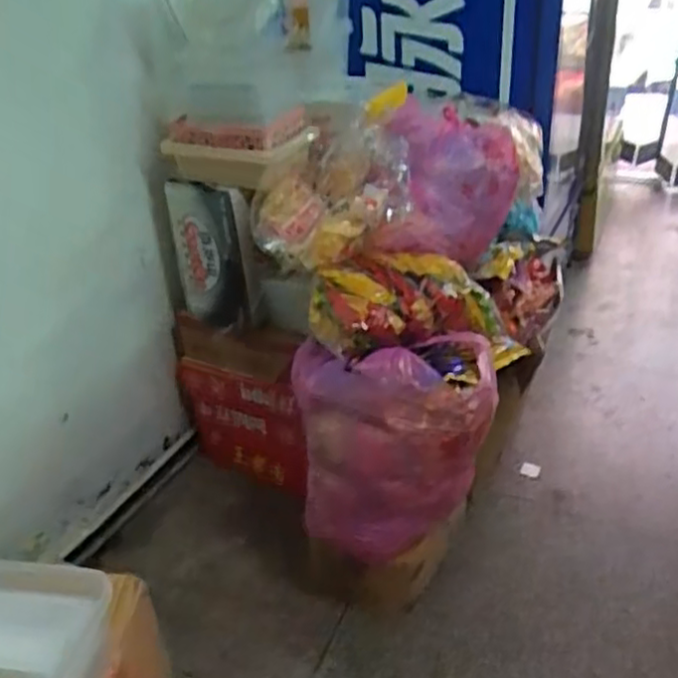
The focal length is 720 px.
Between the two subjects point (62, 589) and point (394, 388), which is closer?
point (62, 589)

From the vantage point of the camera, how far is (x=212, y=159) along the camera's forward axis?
4.389 ft

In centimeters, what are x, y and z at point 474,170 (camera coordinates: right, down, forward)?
(26.5, -32.9, 141.0)

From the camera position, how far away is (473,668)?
1374 mm

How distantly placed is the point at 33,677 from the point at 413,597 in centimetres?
86.3

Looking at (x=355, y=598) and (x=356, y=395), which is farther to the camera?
(x=355, y=598)

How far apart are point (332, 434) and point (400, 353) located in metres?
0.190

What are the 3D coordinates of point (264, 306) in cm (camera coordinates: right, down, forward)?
(-15.6, -6.8, 151.8)

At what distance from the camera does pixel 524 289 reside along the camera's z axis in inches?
65.61

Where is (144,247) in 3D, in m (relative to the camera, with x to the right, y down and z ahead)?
(-0.399, -0.189, 1.481)

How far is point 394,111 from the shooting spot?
4.899 feet

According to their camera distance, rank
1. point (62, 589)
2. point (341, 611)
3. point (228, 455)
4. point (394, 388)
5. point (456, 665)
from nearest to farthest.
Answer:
point (62, 589) < point (394, 388) < point (456, 665) < point (341, 611) < point (228, 455)

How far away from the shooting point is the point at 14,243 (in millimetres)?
1498

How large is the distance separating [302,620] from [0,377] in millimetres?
824

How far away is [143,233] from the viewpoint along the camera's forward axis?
146.0cm

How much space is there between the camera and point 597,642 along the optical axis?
1.404 m

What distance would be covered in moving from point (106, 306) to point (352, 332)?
2.008ft

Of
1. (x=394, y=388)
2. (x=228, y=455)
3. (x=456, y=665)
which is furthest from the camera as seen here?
(x=228, y=455)

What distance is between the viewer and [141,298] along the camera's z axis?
5.021 ft

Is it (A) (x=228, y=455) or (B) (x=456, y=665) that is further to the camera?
(A) (x=228, y=455)

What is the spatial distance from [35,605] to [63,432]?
0.888 metres

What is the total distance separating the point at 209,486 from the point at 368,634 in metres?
0.640

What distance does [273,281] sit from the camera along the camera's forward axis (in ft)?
4.730
